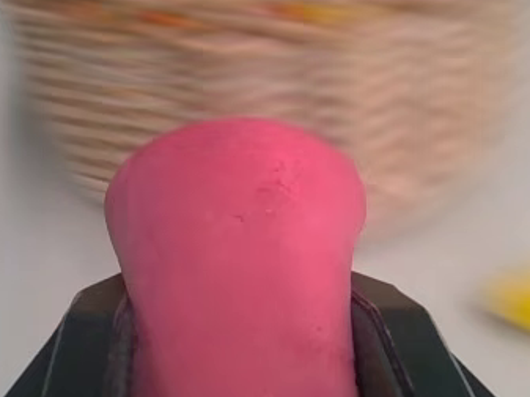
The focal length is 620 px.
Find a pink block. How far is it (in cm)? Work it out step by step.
Position in the image: (236, 215)
Endpoints: (138, 324), (350, 323)
Span in the image = √((350 - 138)² + (324 - 323)²) = 212 px
Real span ≈ 2.7 cm
Depth = focal length × real span / span in the image = 620 × 2.7 / 212 = 7.9 cm
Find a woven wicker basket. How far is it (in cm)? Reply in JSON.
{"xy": [403, 84], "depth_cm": 17.7}
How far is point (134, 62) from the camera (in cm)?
17.5
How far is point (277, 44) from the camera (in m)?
0.161
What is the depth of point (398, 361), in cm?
6.8
